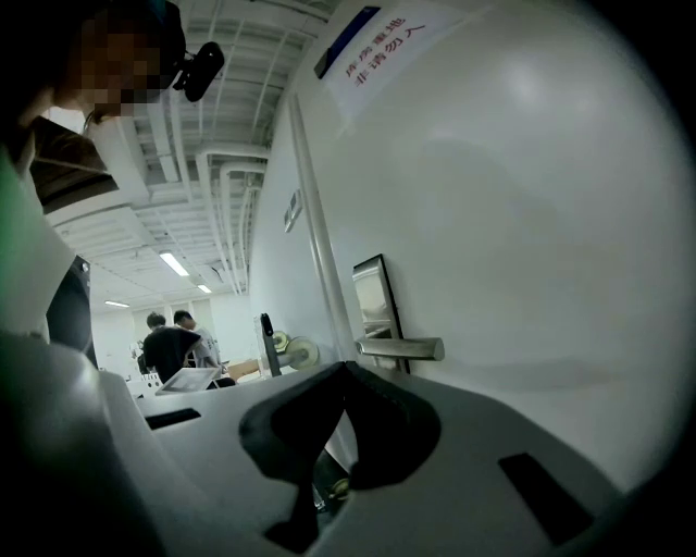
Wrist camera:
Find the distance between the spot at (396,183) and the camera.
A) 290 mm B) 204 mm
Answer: B
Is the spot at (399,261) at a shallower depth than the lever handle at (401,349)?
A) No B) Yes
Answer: A
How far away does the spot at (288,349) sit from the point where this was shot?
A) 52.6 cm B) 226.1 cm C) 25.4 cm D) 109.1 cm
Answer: A
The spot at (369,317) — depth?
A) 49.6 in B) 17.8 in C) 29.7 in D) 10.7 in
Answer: D
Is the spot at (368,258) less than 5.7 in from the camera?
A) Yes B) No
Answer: B
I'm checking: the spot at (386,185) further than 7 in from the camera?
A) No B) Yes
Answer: B
